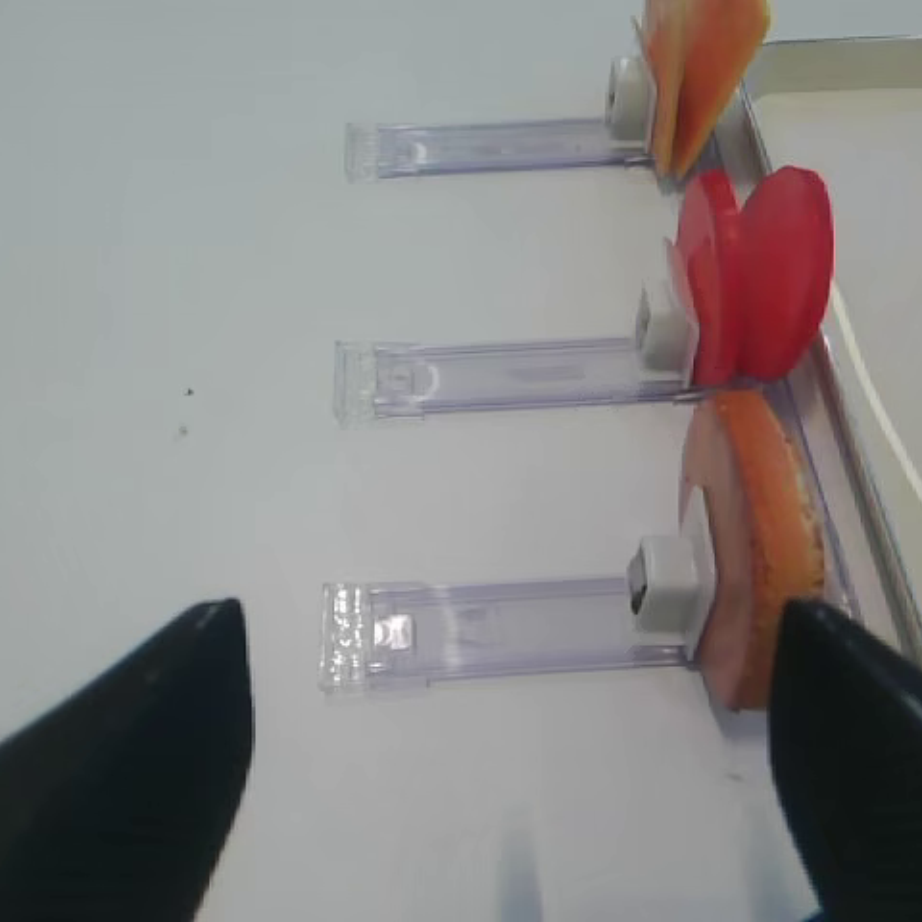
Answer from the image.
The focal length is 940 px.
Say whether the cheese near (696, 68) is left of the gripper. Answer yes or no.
no
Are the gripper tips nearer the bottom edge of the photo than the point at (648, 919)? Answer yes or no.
no
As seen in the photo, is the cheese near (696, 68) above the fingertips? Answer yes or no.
yes
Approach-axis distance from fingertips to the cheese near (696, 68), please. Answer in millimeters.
349
